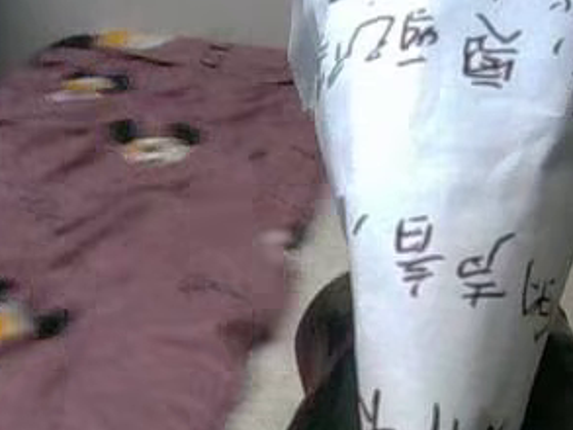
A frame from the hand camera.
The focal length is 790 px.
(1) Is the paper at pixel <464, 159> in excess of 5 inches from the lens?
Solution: No
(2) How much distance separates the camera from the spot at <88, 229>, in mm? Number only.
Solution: 935
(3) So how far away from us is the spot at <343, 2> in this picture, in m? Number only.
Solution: 0.069
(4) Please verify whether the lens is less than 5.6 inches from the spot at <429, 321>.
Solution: Yes
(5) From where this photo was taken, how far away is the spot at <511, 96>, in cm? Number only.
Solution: 5.9
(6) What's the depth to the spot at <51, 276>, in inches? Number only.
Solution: 33.7
